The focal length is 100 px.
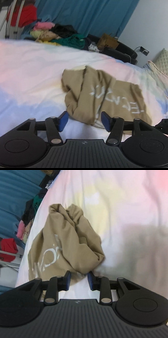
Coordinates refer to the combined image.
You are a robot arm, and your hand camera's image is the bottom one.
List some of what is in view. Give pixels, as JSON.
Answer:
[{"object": "garment", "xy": [66, 242]}]

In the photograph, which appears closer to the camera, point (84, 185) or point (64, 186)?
point (84, 185)

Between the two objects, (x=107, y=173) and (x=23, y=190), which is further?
(x=23, y=190)

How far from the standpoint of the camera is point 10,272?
1368mm

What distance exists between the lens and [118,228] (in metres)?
0.137

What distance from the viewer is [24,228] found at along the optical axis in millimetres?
1085

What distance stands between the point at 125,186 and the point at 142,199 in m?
0.051

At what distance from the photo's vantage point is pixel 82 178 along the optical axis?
0.239 m

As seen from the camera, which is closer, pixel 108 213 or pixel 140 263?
pixel 140 263

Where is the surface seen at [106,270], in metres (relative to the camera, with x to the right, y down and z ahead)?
(0.033, 0.024, 0.141)

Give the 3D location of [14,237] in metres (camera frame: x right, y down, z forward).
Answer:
(-0.987, -0.226, 1.105)

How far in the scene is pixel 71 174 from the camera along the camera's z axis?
299 mm

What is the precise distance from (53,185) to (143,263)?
1.766ft

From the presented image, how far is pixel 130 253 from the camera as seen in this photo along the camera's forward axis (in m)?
0.119

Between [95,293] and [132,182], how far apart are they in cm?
21.0

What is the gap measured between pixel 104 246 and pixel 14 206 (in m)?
1.529

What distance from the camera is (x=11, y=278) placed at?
1.416 meters

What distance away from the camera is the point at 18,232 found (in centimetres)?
107.7
